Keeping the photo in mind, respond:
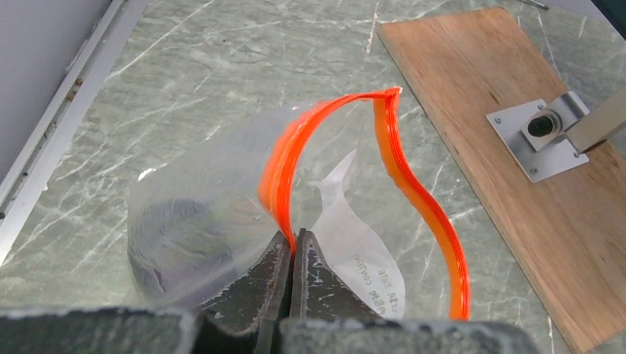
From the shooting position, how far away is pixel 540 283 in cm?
41.5

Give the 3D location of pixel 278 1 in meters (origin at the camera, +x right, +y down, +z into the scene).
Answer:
(-0.046, -0.231, 0.557)

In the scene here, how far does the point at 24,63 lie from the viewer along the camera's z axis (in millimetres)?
409

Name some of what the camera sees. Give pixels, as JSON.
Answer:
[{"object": "orange-red zipper", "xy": [430, 215]}, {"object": "clear zip-top bag", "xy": [197, 229]}]

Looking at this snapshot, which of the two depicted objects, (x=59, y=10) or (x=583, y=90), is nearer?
(x=59, y=10)

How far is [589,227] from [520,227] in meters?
0.09

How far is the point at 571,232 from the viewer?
45.3 cm

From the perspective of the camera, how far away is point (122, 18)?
0.51 m

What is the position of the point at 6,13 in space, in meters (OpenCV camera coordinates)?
(-0.272, -0.145, 0.374)

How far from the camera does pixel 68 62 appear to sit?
1.563 feet

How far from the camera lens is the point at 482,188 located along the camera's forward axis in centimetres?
45.9

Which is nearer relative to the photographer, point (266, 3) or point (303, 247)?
point (303, 247)

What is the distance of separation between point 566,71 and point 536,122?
0.658ft

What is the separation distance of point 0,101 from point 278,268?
409mm

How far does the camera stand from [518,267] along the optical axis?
17.09 inches

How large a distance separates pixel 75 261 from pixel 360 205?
0.27m

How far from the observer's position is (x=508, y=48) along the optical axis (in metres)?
0.58

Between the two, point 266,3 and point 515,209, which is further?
point 266,3
